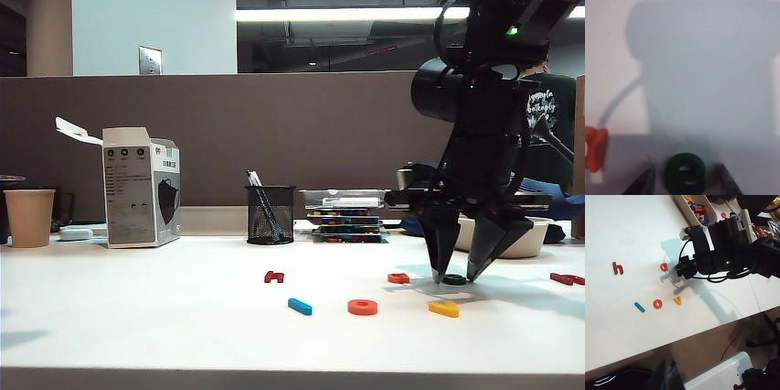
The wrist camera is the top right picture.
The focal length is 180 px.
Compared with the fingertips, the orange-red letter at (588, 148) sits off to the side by 5.1 cm left.
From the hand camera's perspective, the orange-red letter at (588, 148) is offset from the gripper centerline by 0.9 cm up.
